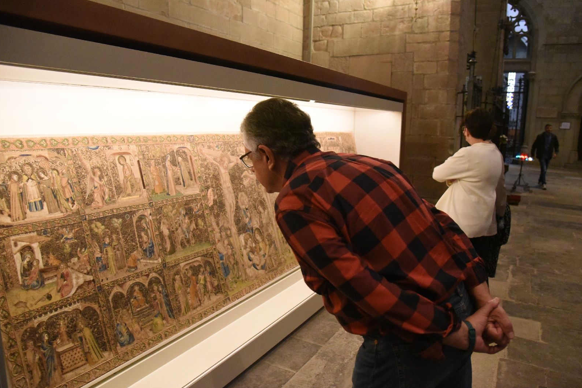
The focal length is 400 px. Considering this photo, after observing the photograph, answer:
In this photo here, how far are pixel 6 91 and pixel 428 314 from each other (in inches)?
74.0

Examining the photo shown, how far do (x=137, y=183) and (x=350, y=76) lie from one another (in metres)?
1.97

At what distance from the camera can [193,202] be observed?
2.60 m

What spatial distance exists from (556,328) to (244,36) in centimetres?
507

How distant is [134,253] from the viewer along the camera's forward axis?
7.19ft

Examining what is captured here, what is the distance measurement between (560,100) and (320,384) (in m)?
19.6

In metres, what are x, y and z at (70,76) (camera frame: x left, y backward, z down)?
(0.89, -1.62, -0.47)

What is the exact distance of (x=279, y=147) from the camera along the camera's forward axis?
1287 mm

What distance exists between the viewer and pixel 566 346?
10.3 ft

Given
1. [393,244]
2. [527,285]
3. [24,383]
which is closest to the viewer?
[393,244]

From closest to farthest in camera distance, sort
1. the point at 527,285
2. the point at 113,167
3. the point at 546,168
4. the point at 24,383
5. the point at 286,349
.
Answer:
the point at 24,383 < the point at 113,167 < the point at 286,349 < the point at 527,285 < the point at 546,168

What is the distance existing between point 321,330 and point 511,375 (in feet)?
4.47

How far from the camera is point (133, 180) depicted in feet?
7.36

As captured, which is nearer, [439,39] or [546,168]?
[439,39]

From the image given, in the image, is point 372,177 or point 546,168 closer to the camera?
point 372,177

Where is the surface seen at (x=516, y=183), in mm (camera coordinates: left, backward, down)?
(-6101, -10701, -297)

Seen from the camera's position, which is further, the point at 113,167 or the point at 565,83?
the point at 565,83

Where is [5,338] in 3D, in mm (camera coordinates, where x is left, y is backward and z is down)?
(1170, -1664, 591)

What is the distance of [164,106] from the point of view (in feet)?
8.05

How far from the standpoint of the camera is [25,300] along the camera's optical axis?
1.75 meters

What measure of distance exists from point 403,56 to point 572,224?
4239 millimetres

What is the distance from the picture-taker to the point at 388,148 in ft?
14.9

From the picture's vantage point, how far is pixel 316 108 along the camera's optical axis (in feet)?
12.5
